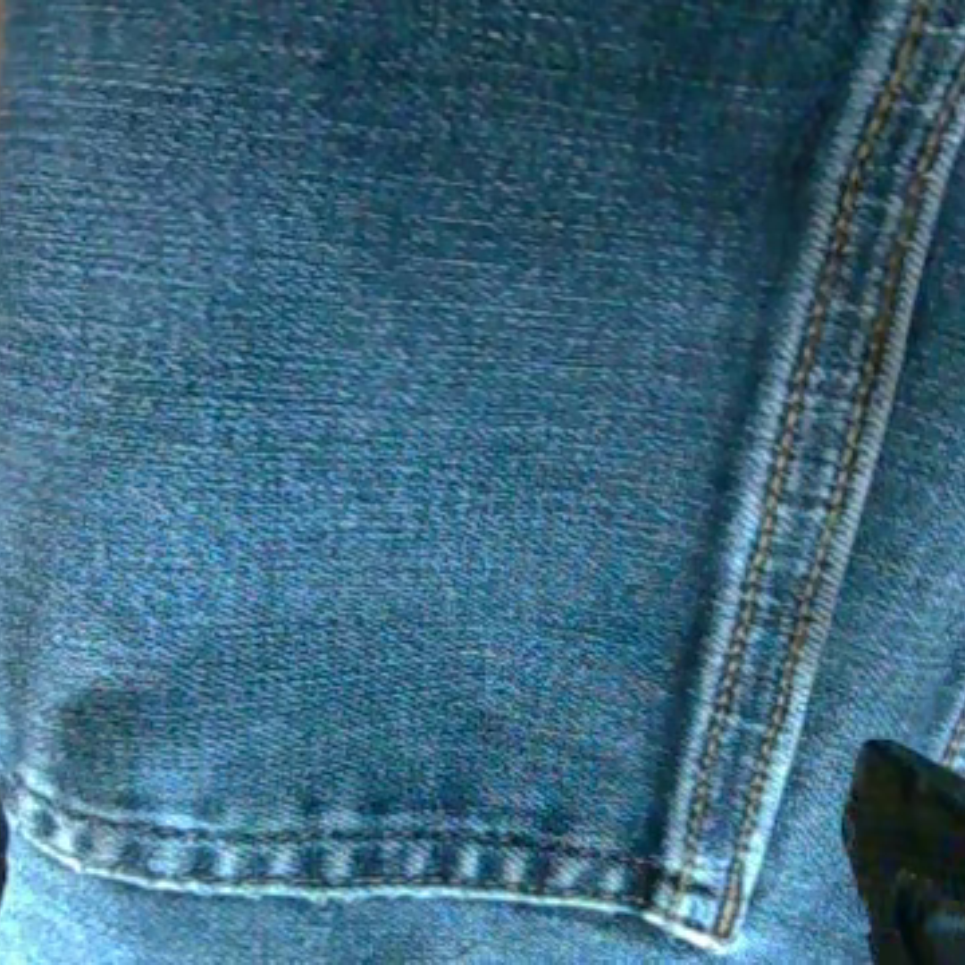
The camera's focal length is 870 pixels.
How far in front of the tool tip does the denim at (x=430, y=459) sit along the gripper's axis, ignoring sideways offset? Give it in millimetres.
25 mm
